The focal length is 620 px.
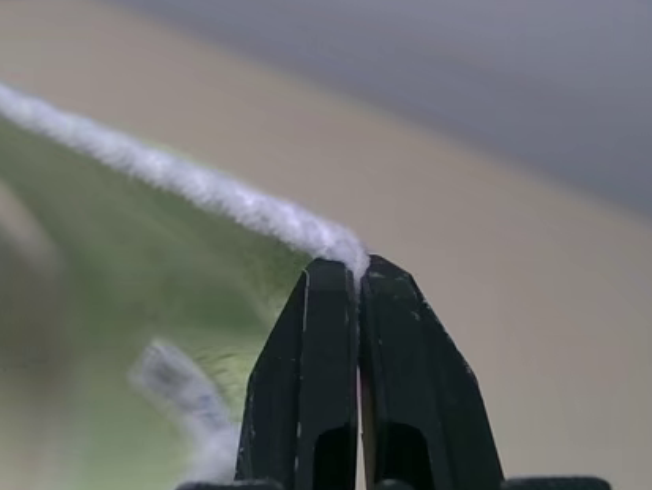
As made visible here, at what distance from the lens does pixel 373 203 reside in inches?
29.04

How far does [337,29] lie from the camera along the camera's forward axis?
1125 millimetres

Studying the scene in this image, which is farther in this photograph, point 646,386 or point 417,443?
point 646,386

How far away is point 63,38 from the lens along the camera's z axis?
89.8cm

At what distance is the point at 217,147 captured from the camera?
72.8cm

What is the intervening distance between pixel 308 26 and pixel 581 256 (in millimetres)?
644

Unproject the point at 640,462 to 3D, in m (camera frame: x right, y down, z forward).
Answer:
(0.239, 0.165, 0.493)

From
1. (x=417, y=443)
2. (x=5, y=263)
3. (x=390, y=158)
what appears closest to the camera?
(x=417, y=443)

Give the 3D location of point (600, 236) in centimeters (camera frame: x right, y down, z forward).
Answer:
(38.3, -1.3, 89.0)

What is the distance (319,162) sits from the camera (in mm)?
790

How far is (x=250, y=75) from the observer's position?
1.018 meters

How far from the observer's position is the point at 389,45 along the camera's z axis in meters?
1.106

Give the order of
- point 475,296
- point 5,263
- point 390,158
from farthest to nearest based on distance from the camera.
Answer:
point 390,158, point 475,296, point 5,263

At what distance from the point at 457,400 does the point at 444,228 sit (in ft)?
2.211

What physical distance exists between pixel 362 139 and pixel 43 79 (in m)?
0.442

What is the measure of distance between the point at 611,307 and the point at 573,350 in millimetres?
138

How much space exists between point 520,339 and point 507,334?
12 millimetres

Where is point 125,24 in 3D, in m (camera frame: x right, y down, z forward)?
(-0.351, -0.386, 1.055)

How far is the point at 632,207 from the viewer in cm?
107.6

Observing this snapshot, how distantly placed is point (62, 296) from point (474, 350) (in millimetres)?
339

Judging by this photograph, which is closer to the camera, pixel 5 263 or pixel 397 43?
pixel 5 263

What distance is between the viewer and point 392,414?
8.2cm

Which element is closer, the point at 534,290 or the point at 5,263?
the point at 5,263
